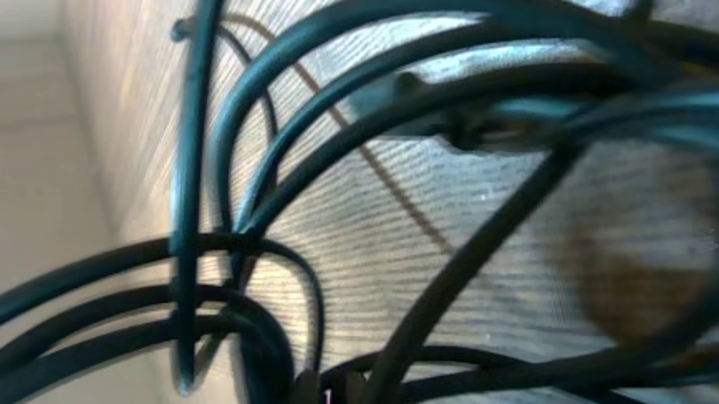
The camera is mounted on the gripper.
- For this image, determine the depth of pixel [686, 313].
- Roughly 0.084 m
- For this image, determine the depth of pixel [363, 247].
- Roughly 0.161 m
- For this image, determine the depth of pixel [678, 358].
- Roughly 0.086 m
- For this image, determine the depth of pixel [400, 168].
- Roughly 0.137 m
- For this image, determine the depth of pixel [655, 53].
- Roughly 0.071 m
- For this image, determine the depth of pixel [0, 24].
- Roughly 0.624 m
